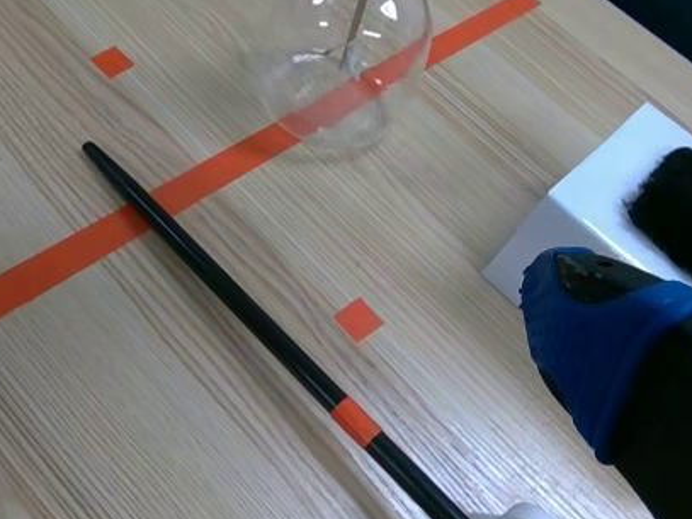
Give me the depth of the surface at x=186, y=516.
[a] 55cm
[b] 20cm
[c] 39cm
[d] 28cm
d
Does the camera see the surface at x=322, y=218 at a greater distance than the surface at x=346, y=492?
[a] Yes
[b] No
a
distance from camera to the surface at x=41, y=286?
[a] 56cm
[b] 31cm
b
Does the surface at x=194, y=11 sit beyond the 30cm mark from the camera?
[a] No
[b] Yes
b
